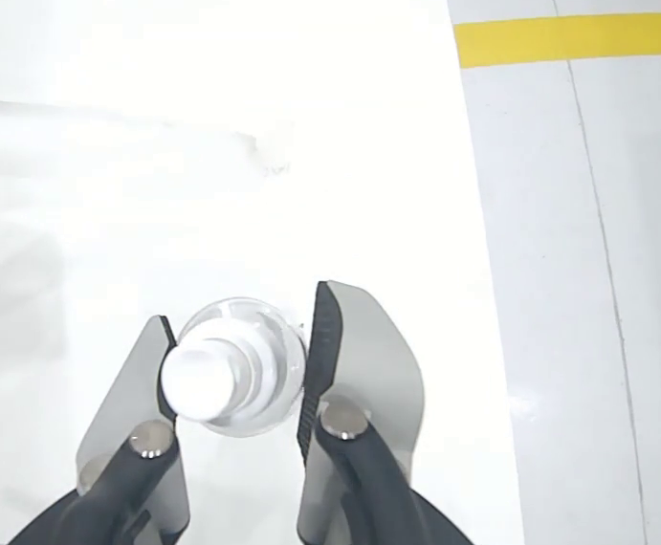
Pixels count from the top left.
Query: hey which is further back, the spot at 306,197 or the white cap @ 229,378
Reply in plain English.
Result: For the spot at 306,197 versus the white cap @ 229,378, the deeper object is the spot at 306,197.
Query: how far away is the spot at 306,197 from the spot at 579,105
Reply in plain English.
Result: A string stretched from the spot at 579,105 to the spot at 306,197 would measure 90.9 cm.
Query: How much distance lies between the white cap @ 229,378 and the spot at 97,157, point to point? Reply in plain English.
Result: The vector from the white cap @ 229,378 to the spot at 97,157 has a length of 22.2 cm.
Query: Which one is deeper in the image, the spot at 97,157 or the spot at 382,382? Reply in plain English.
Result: Of the pair the spot at 382,382 and the spot at 97,157, the one farther out is the spot at 97,157.
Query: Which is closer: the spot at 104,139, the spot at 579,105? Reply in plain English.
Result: Of the spot at 104,139 and the spot at 579,105, the camera is closer to the spot at 104,139.
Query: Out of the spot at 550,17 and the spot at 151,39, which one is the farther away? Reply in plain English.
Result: Of the spot at 550,17 and the spot at 151,39, the one farther from the camera is the spot at 550,17.
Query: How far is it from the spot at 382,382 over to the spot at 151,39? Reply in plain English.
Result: From the spot at 382,382 to the spot at 151,39 it is 25.9 cm.
